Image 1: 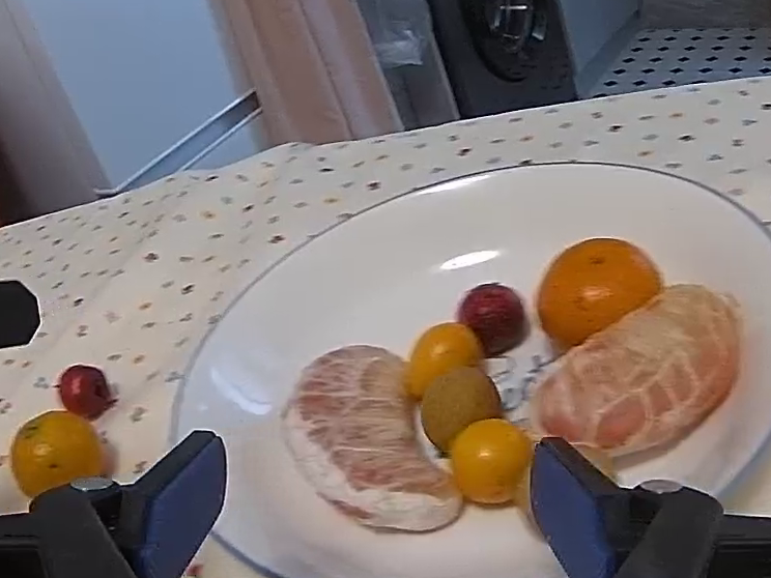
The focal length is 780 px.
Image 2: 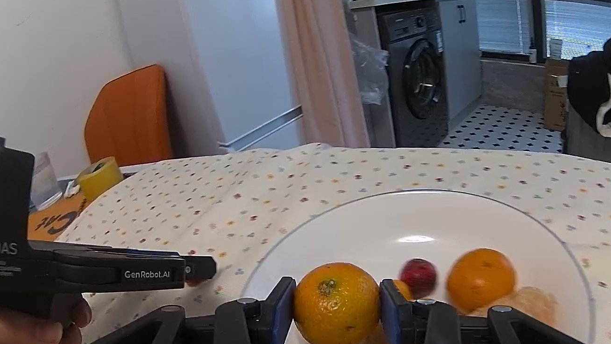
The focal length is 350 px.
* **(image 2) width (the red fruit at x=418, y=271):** 2.2 cm.
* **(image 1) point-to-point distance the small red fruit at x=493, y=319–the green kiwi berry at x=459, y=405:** 4.5 cm.
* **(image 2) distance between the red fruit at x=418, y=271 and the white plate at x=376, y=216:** 5.7 cm.
